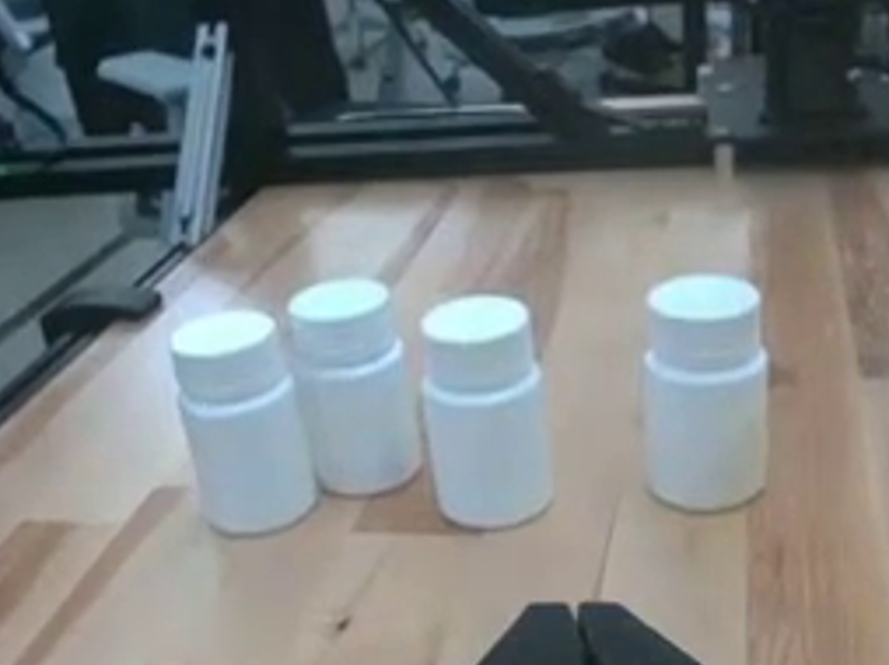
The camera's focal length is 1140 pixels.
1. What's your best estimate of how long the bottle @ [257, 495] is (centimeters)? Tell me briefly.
About 8 centimeters.
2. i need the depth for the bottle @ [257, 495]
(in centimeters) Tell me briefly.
39 centimeters, roughly.
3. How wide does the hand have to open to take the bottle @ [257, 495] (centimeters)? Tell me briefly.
Around 4 centimeters, I'd say.
